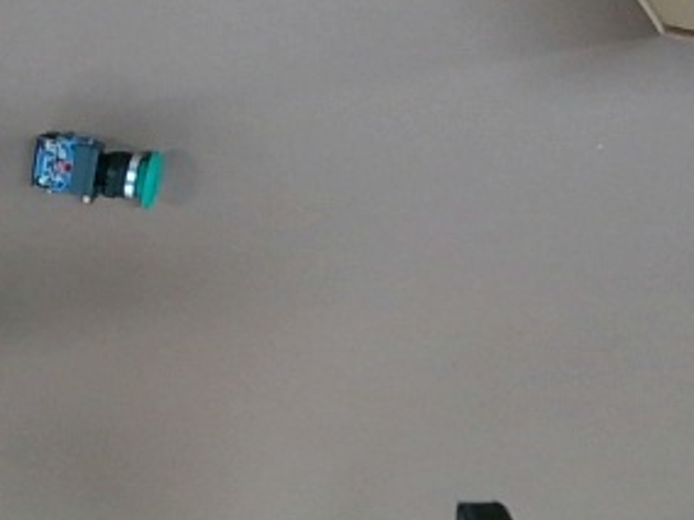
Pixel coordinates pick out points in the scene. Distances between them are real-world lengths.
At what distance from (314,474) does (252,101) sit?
0.273m

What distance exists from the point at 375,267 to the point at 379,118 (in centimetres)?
10.2

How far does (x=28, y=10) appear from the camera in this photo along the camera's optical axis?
571mm

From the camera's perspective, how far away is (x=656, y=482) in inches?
28.46

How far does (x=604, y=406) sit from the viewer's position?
70.0 centimetres

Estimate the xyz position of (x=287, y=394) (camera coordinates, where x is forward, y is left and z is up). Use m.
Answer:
(0.671, 0.043, -0.093)

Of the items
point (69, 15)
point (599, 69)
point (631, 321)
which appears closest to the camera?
point (69, 15)

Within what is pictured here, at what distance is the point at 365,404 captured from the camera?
26.76 inches

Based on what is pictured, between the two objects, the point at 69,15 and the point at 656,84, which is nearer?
the point at 69,15

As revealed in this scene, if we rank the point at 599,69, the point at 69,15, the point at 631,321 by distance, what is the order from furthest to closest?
the point at 631,321, the point at 599,69, the point at 69,15

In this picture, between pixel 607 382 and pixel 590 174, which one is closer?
pixel 590 174

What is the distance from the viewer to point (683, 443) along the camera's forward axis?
715mm

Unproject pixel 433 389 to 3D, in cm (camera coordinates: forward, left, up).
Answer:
(68.1, -5.8, -8.9)

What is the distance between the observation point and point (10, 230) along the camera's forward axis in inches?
24.14

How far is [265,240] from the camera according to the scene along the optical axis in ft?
2.083

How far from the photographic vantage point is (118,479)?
678 millimetres

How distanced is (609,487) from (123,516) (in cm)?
35.1

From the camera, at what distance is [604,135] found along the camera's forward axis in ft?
2.091

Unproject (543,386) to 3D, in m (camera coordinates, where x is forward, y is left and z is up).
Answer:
(0.690, -0.135, -0.087)

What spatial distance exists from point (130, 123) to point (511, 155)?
25.1cm

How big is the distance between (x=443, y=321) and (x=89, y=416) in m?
0.256

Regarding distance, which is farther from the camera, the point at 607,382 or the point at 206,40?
the point at 607,382

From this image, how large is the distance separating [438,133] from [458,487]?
0.852 ft
